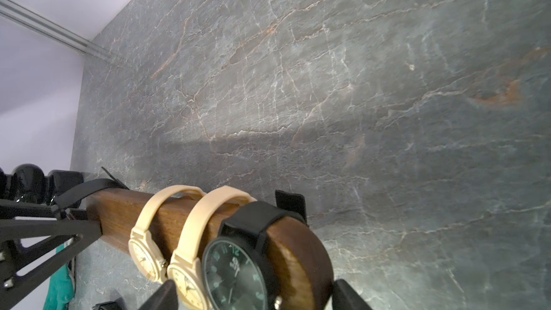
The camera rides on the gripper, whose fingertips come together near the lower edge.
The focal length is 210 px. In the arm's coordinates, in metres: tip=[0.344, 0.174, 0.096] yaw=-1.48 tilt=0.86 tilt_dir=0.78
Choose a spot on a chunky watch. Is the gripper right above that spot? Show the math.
Chunky watch: at (145, 252)
Spot straight below the gripper: (253, 293)
Gap right in the image ≈ -0.077 m
Gap up in the image ≈ 0.009 m
Image right, in the arm's axes = (cos(yaw), sin(yaw)) = (cos(-1.48), sin(-1.48)) = (0.091, -0.996)
Image up, in the arm's axes = (-sin(yaw), cos(yaw)) = (0.996, 0.091)
Move = gap right × image right + gap up × image up = -0.077 × (0.091, -0.996) + 0.009 × (0.996, 0.091) = (0.002, 0.078) m
Goal = tip + move = (0.344, 0.174) + (0.002, 0.078) = (0.346, 0.252) m
Distance to move = √(0.002² + 0.078²) = 0.078 m
Lined up (within 0.02 m)? 0.078 ≥ 0.02, so no
